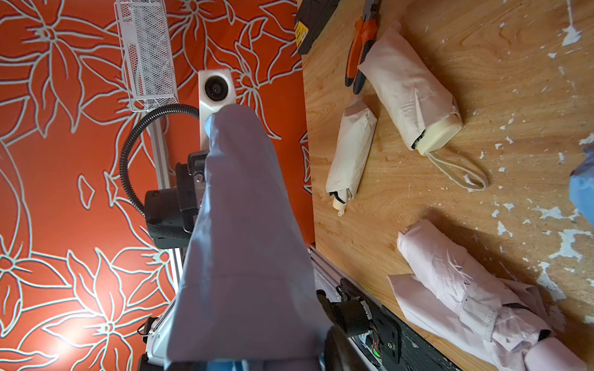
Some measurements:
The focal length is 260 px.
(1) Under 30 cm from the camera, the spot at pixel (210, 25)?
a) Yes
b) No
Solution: b
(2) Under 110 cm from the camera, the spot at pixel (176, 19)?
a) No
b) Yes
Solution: b
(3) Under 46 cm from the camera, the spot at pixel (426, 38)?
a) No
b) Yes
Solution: b
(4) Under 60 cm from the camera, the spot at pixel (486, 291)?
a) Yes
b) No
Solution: a
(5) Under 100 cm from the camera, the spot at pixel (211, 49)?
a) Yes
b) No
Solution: a
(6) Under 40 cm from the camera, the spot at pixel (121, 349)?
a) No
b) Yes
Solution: a
